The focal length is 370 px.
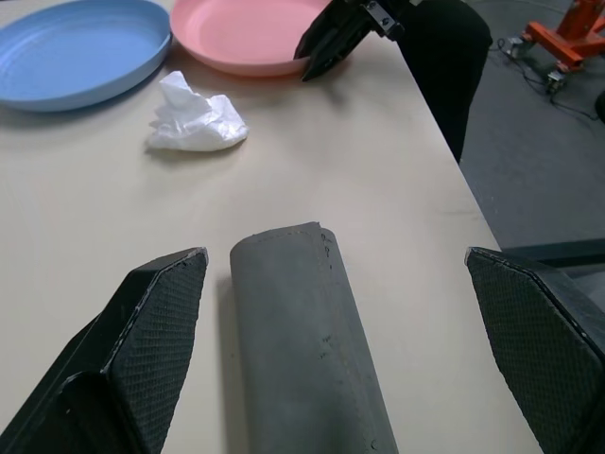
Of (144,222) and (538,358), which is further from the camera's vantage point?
(144,222)

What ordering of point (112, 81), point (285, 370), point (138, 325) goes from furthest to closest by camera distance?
1. point (112, 81)
2. point (285, 370)
3. point (138, 325)

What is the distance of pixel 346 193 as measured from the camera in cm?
26.1

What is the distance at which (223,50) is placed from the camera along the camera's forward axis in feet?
1.23

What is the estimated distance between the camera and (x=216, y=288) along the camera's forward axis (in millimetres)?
220

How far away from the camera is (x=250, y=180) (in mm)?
273

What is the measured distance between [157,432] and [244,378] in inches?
4.05

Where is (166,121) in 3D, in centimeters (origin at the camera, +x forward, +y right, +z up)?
(28.0, -10.1, 8.1)

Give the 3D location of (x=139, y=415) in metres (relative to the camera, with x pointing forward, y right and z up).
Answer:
(0.063, -0.028, -0.032)

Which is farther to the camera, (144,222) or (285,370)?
(144,222)

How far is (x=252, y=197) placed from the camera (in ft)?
0.86

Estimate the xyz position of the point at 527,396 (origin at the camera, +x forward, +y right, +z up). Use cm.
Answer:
(7.5, 4.6, -3.4)

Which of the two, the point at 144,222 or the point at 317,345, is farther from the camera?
the point at 144,222

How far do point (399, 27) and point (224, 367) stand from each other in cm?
26.7

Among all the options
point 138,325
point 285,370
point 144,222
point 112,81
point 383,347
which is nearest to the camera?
point 138,325

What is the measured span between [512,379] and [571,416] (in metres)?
0.02

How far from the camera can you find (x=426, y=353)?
0.19m

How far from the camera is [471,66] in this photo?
29.80 inches

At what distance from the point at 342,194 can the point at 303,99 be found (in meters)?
0.12

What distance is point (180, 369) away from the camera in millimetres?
79

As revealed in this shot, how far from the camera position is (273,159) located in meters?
0.28

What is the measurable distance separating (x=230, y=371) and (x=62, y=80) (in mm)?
336

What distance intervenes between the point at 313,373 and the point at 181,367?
3.41 inches
